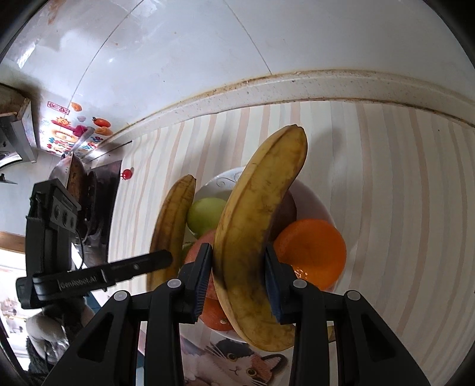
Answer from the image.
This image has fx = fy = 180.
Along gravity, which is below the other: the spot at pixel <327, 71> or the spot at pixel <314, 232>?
The spot at pixel <327, 71>.
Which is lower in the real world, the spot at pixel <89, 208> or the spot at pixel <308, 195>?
The spot at pixel <308, 195>.
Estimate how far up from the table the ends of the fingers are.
Approximately 3.6 in.
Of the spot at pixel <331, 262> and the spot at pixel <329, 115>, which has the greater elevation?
The spot at pixel <331, 262>.
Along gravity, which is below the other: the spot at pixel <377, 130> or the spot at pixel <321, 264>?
The spot at pixel <377, 130>.
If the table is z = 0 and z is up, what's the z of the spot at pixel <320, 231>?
Approximately 2.7 in.
